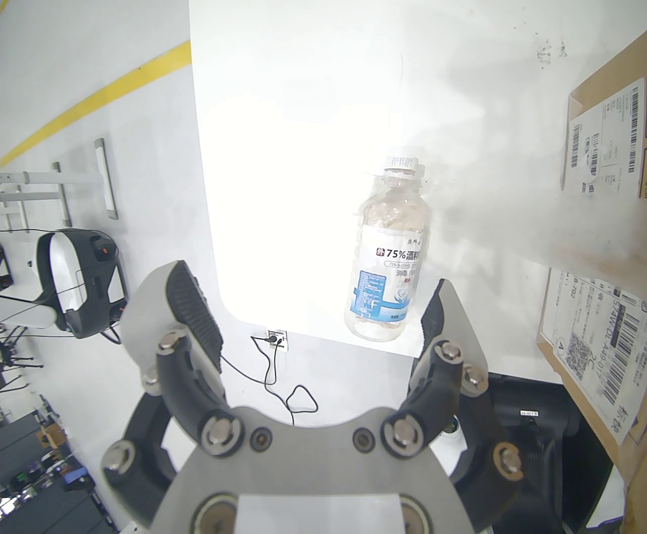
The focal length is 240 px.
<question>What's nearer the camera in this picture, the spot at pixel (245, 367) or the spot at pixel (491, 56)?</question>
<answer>the spot at pixel (491, 56)</answer>
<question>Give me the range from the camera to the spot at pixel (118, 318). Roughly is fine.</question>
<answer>156 centimetres</answer>
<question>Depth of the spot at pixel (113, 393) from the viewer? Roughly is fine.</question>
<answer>210 centimetres</answer>
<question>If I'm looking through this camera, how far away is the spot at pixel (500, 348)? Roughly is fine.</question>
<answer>25 centimetres</answer>
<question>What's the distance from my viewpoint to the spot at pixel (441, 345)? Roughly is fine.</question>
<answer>9 centimetres</answer>
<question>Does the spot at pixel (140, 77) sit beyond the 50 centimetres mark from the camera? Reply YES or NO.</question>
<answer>YES</answer>
